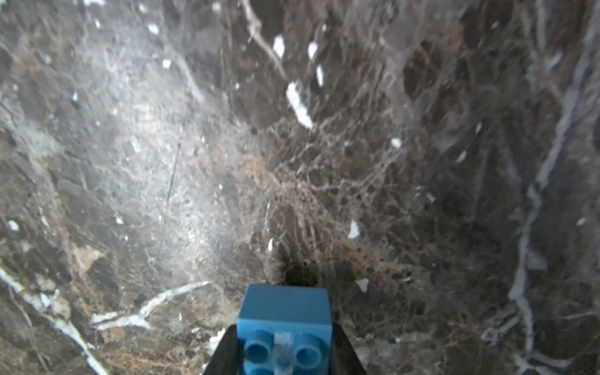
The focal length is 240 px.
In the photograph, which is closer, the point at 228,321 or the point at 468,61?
the point at 468,61

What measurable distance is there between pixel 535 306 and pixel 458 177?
0.268ft

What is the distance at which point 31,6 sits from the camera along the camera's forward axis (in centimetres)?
8.8

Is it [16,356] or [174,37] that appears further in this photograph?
[16,356]

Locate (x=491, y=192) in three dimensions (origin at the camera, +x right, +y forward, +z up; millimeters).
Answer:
(86, 117, -2)

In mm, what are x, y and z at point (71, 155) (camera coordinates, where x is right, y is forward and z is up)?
(-103, 100, 13)

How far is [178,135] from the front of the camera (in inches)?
4.01

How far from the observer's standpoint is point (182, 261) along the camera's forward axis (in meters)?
0.115

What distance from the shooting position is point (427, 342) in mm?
135

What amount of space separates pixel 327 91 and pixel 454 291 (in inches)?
4.44

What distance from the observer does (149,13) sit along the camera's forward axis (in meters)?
0.092

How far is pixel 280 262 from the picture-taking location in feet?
0.388

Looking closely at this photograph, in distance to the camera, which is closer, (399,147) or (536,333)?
(399,147)

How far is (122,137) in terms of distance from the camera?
0.329 ft

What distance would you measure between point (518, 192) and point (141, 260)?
18.1 centimetres

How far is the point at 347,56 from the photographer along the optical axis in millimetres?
100

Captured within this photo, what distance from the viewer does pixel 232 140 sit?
0.104 meters

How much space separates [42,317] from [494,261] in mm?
238

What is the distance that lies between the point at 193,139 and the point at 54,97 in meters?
0.060

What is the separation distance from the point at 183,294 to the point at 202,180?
0.059 meters

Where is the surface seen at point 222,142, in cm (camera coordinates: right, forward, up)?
(-3.4, 10.4, 1.8)
